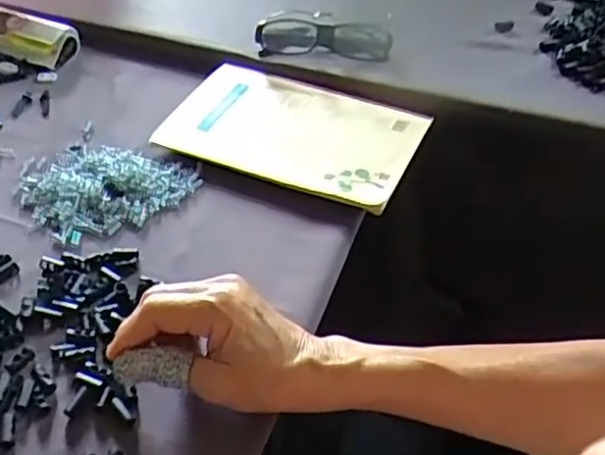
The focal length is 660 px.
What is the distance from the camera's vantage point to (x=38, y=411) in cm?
38.0

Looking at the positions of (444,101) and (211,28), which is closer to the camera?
(444,101)

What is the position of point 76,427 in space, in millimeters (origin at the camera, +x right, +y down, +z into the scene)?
(-131, 116, 375)

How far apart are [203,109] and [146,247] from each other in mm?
168

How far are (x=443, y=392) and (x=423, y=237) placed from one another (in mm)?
349

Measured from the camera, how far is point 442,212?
682 millimetres

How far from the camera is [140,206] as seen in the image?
1.678ft

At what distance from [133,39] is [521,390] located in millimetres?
530

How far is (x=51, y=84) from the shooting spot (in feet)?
2.13

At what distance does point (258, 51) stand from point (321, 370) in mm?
398

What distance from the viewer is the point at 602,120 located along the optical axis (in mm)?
594

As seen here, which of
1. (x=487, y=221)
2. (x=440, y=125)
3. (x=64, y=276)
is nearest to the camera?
(x=64, y=276)

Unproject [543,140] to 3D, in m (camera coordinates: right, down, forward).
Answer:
(0.216, -0.077, 0.610)

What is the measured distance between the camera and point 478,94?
0.61 m

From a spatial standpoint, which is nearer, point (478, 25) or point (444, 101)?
point (444, 101)

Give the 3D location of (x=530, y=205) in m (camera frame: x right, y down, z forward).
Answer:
(0.222, -0.021, 0.659)

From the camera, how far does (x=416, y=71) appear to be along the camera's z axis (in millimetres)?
628

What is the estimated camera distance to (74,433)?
37.2cm

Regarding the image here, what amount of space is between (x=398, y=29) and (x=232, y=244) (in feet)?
1.05

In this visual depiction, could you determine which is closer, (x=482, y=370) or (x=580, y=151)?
(x=482, y=370)

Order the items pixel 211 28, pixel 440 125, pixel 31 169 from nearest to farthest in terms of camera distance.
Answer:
pixel 31 169
pixel 440 125
pixel 211 28

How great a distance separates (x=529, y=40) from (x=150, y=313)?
53.0cm

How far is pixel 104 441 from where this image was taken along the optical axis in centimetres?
36.6
